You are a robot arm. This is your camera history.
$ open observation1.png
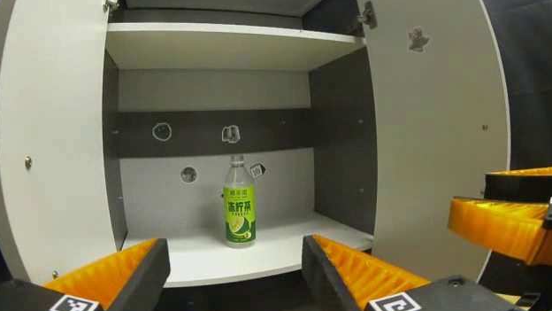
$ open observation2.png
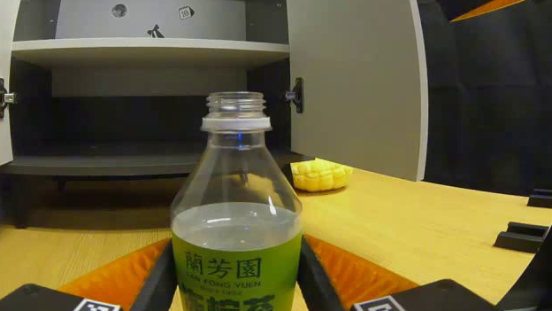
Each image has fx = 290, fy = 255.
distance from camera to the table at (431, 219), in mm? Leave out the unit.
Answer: 467
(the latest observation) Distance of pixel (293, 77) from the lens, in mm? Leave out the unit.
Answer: 467
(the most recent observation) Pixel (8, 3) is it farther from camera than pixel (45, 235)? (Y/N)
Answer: N
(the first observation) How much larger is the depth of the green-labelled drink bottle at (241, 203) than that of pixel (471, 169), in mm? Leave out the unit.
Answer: 212
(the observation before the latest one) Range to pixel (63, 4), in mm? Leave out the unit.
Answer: 158
